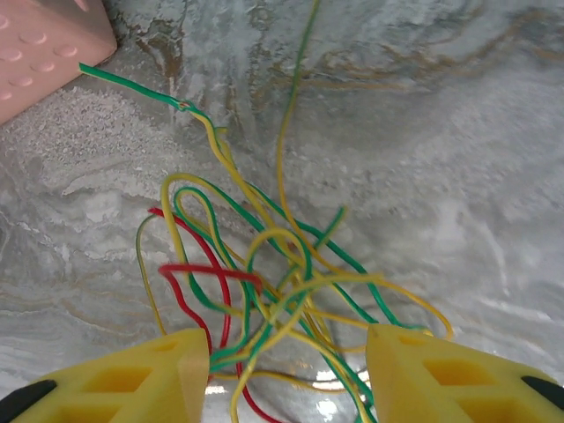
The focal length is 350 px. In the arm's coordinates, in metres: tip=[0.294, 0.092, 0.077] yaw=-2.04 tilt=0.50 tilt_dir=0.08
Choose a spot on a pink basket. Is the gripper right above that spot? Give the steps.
Pink basket: pixel (48, 35)
Going straight down, the gripper lands at: (311, 308)
Gap right in the picture ≈ -0.105 m
Gap up in the picture ≈ 0.109 m
Picture right, in the arm's axes = (cos(yaw), sin(yaw)) = (cos(-2.04), sin(-2.04)) = (-0.452, -0.892)
Picture up, in the arm's axes = (-sin(yaw), cos(yaw)) = (0.892, -0.452)
Move = gap right × picture right + gap up × picture up = -0.105 × (-0.452, -0.892) + 0.109 × (0.892, -0.452) = (0.145, 0.044) m
New position = tip + move = (0.294, 0.092) + (0.145, 0.044) = (0.439, 0.136) m
Distance to move = √(0.145² + 0.044²) = 0.152 m
Lined up (within 0.02 m)? 0.152 ≥ 0.02, so no
